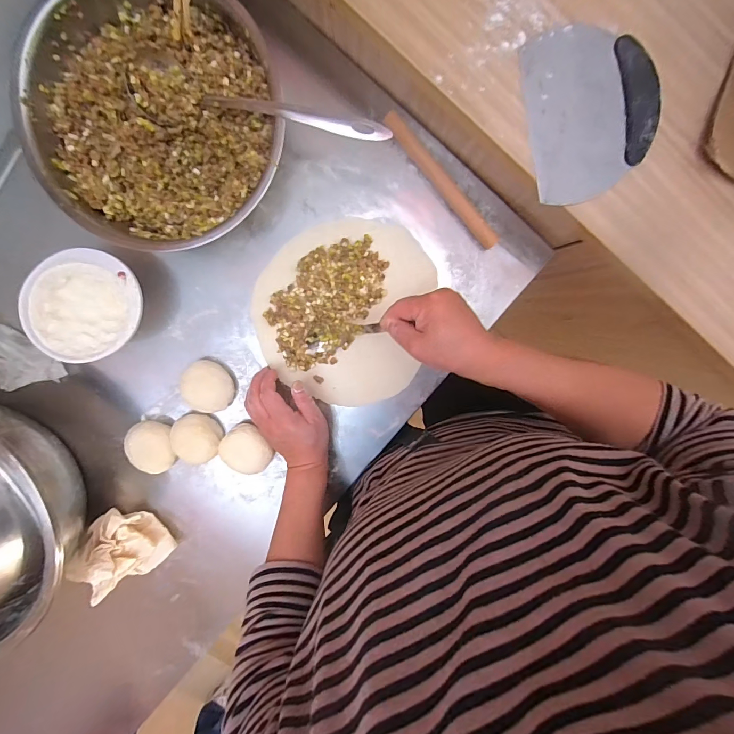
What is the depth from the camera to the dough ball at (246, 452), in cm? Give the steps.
Opposite edges: (229, 430), (261, 472)
Actual span across the view ~ 6.9 cm
Span in the image = sqrt((261 - 229)**2 + (472 - 430)**2) = 53 px
Focal length ~ 370 px
Distance = focal length * actual span / span in the image = 370 * 6.9 / 53 = 48.2 cm
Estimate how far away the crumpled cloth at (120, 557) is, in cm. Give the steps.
Opposite edges: (75, 582), (153, 513)
Actual span across the view ~ 14.0 cm
Span in the image = sqrt((153 - 75)**2 + (582 - 513)**2) = 104 px
Distance = focal length * actual span / span in the image = 370 * 14.0 / 104 = 49.8 cm
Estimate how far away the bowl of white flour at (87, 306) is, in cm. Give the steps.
Opposite edges: (18, 306), (142, 306)
Actual span across the view ~ 14.7 cm
Span in the image = 142 - 18 = 124 px
Distance = focal length * actual span / span in the image = 370 * 14.7 / 124 = 43.9 cm
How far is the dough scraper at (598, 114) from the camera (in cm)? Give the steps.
Opposite edges: (580, 23), (580, 203)
Actual span across the view ~ 17.3 cm
Span in the image = 203 - 23 = 180 px
Distance = focal length * actual span / span in the image = 370 * 17.3 / 180 = 35.6 cm
